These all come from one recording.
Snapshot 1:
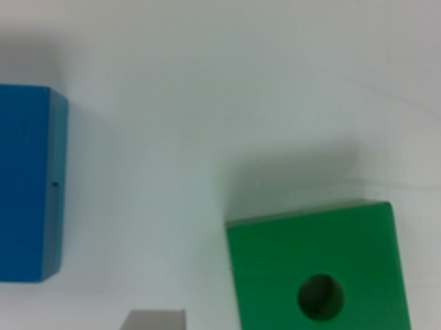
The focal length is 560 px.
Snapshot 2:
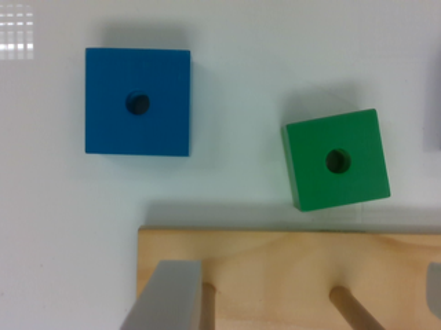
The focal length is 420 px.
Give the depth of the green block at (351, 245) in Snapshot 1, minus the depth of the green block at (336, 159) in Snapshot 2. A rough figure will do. -4in
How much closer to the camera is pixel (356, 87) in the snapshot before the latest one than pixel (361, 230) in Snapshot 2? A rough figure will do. 3in
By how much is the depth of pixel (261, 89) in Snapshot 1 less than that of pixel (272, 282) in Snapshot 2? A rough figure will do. 3in
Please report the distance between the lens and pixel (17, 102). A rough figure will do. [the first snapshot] About 8in
